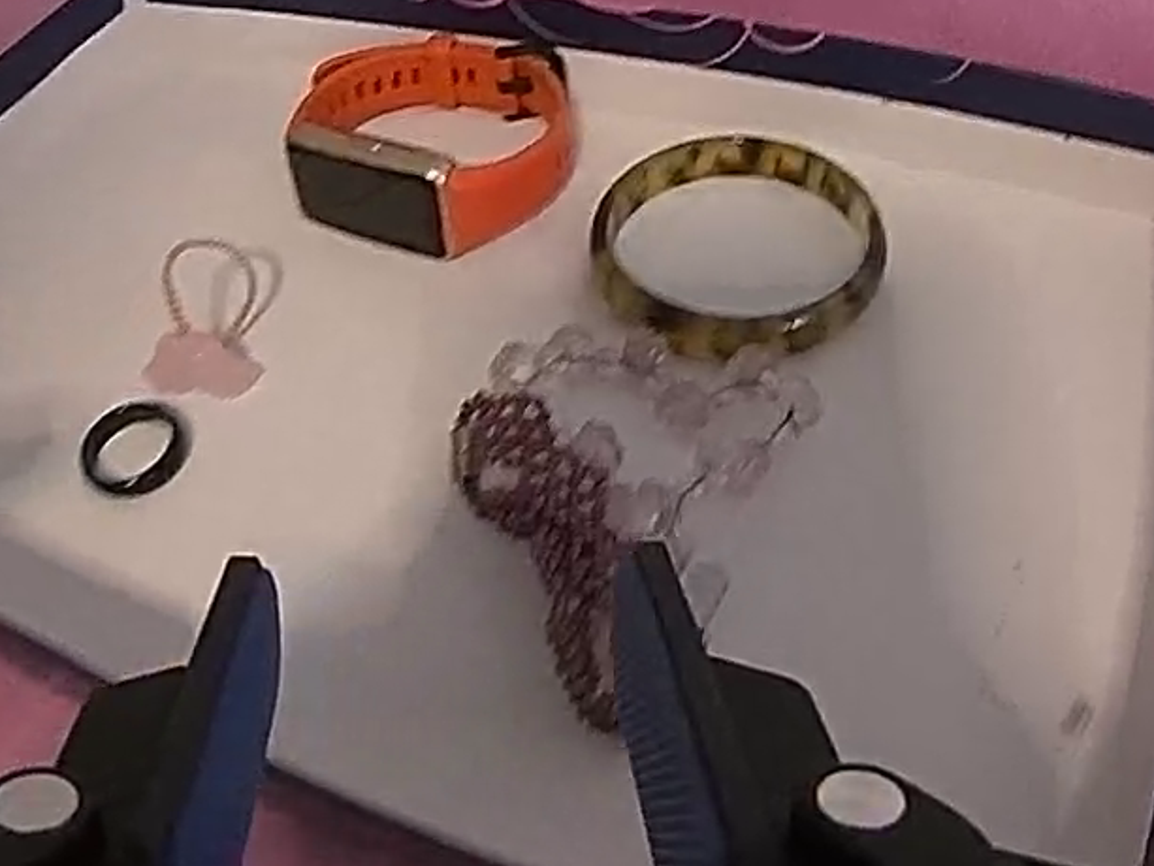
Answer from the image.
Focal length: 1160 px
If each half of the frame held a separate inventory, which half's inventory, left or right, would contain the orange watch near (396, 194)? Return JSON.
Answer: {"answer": "left"}
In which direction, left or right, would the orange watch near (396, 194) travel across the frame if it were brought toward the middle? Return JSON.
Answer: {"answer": "right"}
